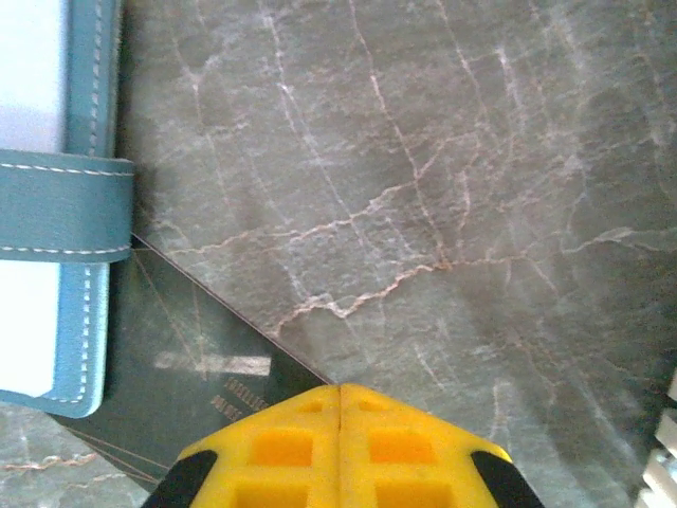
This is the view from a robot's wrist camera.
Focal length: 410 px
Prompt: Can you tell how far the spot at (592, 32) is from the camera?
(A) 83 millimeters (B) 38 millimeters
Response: (A) 83 millimeters

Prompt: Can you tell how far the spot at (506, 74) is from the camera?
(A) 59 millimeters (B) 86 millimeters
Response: (B) 86 millimeters

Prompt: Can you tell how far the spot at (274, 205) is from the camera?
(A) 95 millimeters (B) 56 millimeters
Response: (A) 95 millimeters

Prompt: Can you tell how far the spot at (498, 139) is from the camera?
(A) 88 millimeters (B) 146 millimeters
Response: (A) 88 millimeters

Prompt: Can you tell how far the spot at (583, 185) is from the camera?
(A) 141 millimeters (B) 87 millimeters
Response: (B) 87 millimeters

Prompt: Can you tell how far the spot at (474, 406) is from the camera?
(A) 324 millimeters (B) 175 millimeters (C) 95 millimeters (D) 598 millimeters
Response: (C) 95 millimeters

